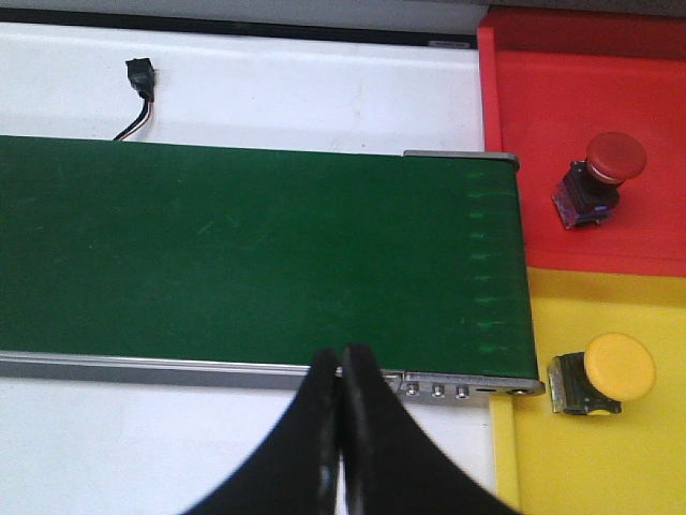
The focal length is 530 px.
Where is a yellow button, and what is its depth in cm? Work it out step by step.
Location: (620, 365)
Edge pixels: (590, 381), (649, 352)
Size in pixels = √((649 - 590)² + (381 - 352)²) = 66 px
Physical size ≈ 3.8 cm
Distance from the camera = focal length · physical size / size in pixels = 530 · 3.8 / 66 = 30.5 cm
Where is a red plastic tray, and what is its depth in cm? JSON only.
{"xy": [568, 77], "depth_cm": 48.6}
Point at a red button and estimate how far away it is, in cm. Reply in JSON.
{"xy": [615, 156], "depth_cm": 35.6}
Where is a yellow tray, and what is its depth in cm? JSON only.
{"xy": [561, 464], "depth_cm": 34.2}
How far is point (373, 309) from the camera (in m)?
0.32
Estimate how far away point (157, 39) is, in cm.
50.2
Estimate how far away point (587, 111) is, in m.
0.47
